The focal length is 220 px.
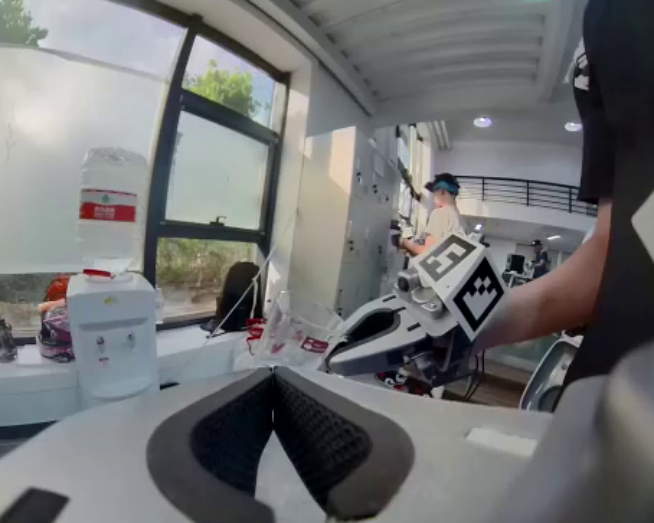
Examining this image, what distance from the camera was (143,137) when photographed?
883mm

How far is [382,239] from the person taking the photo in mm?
1991

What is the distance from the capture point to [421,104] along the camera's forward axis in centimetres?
233.9

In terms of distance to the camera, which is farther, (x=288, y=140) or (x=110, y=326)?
(x=288, y=140)

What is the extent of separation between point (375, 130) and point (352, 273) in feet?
7.51

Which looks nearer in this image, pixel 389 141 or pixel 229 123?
pixel 229 123

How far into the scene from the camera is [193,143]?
1.14 m

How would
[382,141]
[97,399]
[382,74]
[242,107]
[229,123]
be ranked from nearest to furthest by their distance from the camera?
[97,399] → [229,123] → [242,107] → [382,74] → [382,141]

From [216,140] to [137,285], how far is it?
1200 millimetres

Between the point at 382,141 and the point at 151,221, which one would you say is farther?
the point at 382,141

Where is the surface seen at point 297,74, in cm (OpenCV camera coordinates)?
(-18.6, -175.9, 164.1)

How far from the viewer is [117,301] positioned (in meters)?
0.50

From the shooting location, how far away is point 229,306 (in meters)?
1.38

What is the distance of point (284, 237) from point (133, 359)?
1322 millimetres

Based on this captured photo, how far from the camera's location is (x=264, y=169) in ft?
5.57

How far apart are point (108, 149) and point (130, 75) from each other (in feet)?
3.01

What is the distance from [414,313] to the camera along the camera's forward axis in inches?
9.10

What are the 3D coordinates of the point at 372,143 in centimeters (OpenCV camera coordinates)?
(39.0, -92.6, 162.2)

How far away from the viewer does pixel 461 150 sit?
652.7cm

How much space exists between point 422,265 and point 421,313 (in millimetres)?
53

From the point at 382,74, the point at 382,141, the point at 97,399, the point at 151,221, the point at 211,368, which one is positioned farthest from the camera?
the point at 382,141

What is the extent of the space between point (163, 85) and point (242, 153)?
0.76m

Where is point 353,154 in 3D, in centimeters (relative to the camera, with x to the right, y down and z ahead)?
(20.0, -71.1, 139.3)
